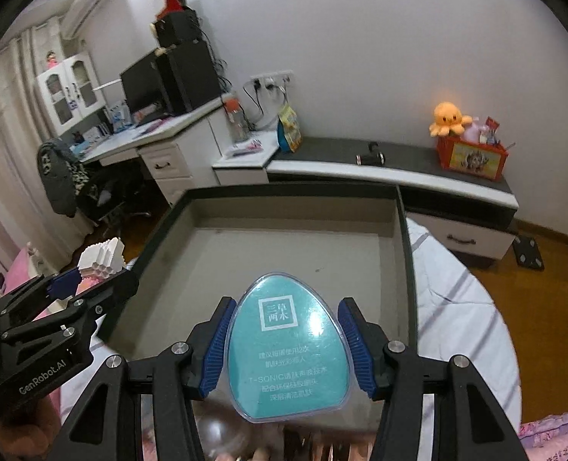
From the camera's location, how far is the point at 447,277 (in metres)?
0.197

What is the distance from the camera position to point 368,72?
87.0 centimetres

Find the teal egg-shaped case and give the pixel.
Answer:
(289,345)

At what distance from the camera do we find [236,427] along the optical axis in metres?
0.120

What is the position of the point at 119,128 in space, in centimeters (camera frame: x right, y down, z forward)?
(-149.1, -95.6, 160.6)

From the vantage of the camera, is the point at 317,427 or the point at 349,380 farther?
the point at 317,427

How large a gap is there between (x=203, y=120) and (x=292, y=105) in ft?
1.555

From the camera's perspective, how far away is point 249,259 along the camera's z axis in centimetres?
26.7

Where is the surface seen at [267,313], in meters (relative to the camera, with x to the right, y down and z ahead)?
(-0.008, 0.037, 0.101)

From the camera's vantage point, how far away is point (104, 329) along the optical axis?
17.2 centimetres

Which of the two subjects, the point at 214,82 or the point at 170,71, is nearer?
the point at 170,71

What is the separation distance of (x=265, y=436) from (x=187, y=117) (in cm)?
113.1

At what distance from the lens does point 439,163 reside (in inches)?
34.60

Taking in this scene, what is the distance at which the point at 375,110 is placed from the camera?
99.5 centimetres

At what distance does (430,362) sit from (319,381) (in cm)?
4.5

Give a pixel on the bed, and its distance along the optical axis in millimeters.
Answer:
[459, 307], 171 millimeters

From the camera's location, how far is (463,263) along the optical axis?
0.925 meters

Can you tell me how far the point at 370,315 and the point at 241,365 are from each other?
14.3 cm
